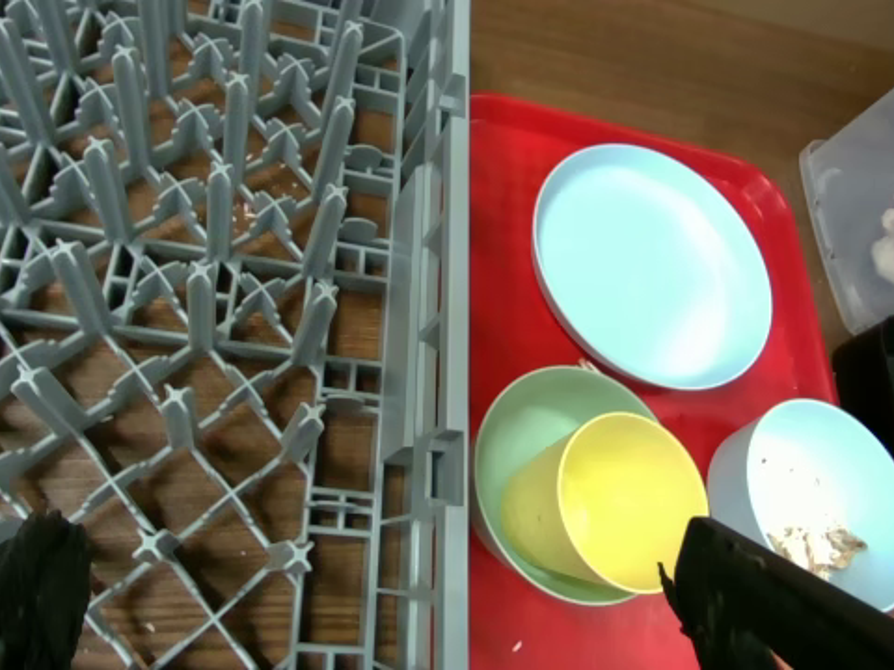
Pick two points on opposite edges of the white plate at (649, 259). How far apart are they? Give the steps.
Actual span ≈ 18.2 cm
Opposite edges: (552, 171), (747, 366)
Span in pixels = √((747 - 552)² + (366 - 171)²) = 276 px
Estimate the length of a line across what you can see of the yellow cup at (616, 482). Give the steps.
Actual span ≈ 8.1 cm
Opposite edges: (562, 572), (653, 423)
Span in pixels = √((653 - 562)² + (572 - 423)²) = 175 px
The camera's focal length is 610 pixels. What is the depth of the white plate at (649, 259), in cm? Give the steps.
Depth = focal length · actual span / span in pixels = 610 · 18.2 / 276 = 40.2 cm
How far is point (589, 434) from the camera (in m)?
0.280
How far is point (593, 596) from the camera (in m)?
0.288
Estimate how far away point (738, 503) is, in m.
0.340
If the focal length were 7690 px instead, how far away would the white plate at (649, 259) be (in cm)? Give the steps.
Depth = focal length · actual span / span in pixels = 7690 · 18.2 / 276 = 507.1 cm
